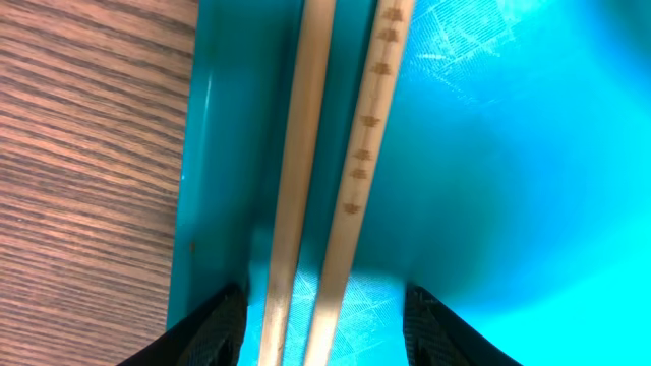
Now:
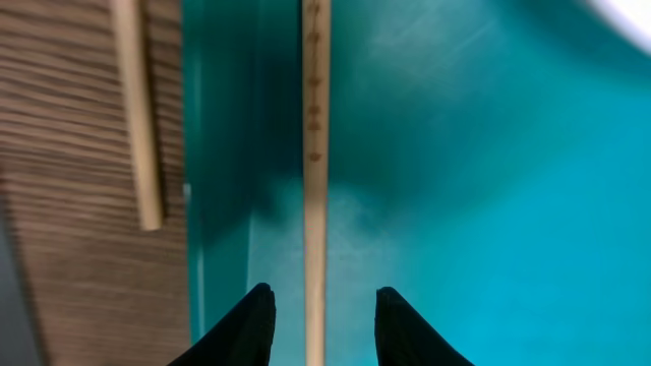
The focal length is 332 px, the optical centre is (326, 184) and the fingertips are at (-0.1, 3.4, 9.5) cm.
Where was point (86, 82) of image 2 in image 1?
[70, 82]
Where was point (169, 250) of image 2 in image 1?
[147, 282]
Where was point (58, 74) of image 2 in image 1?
[40, 70]
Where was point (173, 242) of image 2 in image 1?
[154, 274]
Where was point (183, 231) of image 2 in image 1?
[168, 263]
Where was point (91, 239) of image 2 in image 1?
[61, 262]
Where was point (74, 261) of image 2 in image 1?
[39, 282]
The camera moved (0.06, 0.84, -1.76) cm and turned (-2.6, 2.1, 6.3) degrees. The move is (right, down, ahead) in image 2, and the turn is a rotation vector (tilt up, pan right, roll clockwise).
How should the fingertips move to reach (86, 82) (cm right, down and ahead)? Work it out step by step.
In image 1: (70, 82)
Lens distortion: small
Without the rotation = (70, 82) rotated by (2.6, -2.1, -6.3) degrees = (35, 93)
Disparity in x = 35 - 86 = -51 px
Pixels from centre = 35 - 326 = -291 px
Depth = (focal length * move right - pixels from centre * move ahead) / disparity = (332 * 0.06 - (-291) * (-1.76)) / (-51) = (19.92 - 512.16) / (-51) = -492.24 / (-51) = 9.7 cm
Right of the camera = (x - centre x) * depth / focal length = (86 - 326) * 9.7 / 332 = -7.0 cm
Down from the camera = (y - centre y) * depth / focal length = (82 - 184) * 9.7 / 332 = -3.0 cm
From the fingertips = (right, down, depth) - fingertips = (-7.0, -3.0, 9.7) - (-0.1, 3.4, 9.5) = (-6.9, -6.4, 0.2) cm
Would the fingertips close on that exact spot? no
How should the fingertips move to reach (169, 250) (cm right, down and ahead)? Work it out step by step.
In image 1: (147, 282)
Lens distortion: small
Without the rotation = (147, 282) rotated by (2.6, -2.1, -6.3) degrees = (145, 287)
Disparity in y = 287 - 250 = 37 px
Pixels from centre = 287 - 184 = 103 px
Depth = (focal length * move down - pixels from centre * move ahead) / disparity = (332 * 0.84 - 103 * (-1.76)) / 37 = (278.88 - (-181.28)) / 37 = 460.16 / 37 = 12.4 cm
Right of the camera = (x - centre x) * depth / focal length = (169 - 326) * 12.4 / 332 = -5.9 cm
Down from the camera = (y - centre y) * depth / focal length = (250 - 184) * 12.4 / 332 = 2.5 cm
From the fingertips = (right, down, depth) - fingertips = (-5.9, 2.5, 12.4) - (-0.1, 3.4, 9.5) = (-5.8, -0.9, 2.9) cm
Would the fingertips close on that exact spot? no
